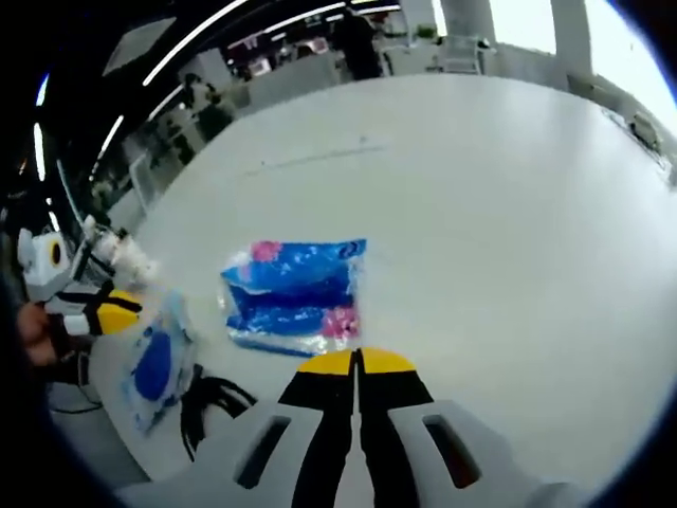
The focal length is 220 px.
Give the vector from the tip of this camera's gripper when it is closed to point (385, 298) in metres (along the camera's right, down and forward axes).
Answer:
(0.017, -0.015, 0.045)

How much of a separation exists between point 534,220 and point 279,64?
12.925ft

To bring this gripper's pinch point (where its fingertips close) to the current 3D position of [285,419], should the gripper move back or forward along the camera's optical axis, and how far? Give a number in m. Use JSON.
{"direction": "back", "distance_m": 0.078}

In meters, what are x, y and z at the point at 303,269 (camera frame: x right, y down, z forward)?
(-0.042, 0.020, 0.203)

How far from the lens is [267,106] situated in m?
0.851

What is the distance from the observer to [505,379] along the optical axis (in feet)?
0.352

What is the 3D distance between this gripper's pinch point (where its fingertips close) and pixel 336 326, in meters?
0.042

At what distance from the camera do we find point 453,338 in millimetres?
139

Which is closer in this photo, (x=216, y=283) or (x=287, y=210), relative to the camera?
(x=216, y=283)

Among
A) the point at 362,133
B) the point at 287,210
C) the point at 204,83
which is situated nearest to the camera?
the point at 287,210

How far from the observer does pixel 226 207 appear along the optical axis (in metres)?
0.332

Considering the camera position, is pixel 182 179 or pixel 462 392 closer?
pixel 462 392

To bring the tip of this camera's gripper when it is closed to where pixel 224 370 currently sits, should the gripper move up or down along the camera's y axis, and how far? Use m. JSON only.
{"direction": "down", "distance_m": 0.059}

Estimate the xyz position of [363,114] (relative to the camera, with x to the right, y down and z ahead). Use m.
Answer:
(0.031, -0.287, 0.424)

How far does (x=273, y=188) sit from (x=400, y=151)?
195mm

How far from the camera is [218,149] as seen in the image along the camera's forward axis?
2.026ft

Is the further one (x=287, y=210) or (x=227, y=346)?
(x=287, y=210)

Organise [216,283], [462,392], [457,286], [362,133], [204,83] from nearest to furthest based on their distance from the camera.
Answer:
[462,392]
[457,286]
[216,283]
[362,133]
[204,83]

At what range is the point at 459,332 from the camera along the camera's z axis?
0.459 feet

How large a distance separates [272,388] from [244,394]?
24mm

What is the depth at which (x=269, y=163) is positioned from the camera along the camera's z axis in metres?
0.385

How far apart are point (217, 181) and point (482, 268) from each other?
1.672ft

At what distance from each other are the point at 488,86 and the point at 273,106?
2.773ft

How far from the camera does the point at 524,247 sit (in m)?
0.161

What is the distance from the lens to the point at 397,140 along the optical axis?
318 millimetres

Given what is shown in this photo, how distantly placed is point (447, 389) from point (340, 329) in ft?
0.301

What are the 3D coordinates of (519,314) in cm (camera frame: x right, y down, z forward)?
(13.1, 5.1, 13.0)
